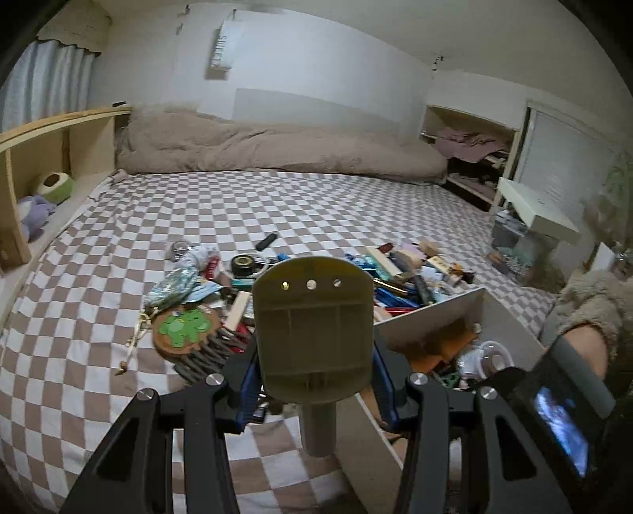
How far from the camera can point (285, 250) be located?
0.546 m

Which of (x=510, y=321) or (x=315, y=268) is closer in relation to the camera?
(x=315, y=268)

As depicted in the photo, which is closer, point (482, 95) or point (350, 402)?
point (350, 402)

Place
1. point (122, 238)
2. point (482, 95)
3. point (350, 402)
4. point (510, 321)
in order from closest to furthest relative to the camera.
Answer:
point (350, 402)
point (510, 321)
point (122, 238)
point (482, 95)

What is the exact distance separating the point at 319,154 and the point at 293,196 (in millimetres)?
435

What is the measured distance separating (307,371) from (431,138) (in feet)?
6.590

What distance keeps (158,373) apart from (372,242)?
57.5 centimetres

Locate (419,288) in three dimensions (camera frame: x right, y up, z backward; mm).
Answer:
(210, -33, -449)

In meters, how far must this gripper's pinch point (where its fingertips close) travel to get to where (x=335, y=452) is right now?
0.170

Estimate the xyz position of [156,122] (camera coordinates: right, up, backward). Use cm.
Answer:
(-68.0, 64.5, -74.0)

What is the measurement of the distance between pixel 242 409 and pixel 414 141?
1844 millimetres

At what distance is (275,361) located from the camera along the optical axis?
0.089 metres

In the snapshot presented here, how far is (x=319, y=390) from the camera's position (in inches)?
3.55

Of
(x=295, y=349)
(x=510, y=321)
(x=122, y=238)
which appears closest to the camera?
(x=295, y=349)

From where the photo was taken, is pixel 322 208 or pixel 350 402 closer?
pixel 350 402

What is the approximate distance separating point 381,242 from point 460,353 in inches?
16.20

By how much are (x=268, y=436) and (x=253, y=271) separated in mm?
296

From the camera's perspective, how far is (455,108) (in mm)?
1216

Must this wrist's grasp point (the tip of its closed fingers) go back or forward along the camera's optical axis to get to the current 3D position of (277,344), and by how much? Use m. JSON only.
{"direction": "back", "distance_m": 0.041}

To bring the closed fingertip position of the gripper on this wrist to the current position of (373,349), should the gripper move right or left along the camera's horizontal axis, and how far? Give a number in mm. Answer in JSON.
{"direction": "right", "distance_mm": 26}

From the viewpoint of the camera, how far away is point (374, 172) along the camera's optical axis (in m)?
1.240

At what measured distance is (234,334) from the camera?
11.51 inches

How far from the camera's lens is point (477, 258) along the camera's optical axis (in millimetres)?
709

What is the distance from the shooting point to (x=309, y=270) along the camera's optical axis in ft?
0.299

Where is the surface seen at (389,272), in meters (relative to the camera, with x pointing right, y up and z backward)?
(0.159, -0.002, -0.499)

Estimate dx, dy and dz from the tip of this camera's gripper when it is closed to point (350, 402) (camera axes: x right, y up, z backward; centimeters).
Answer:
(2.8, -6.5, -3.4)

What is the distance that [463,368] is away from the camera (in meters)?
0.289
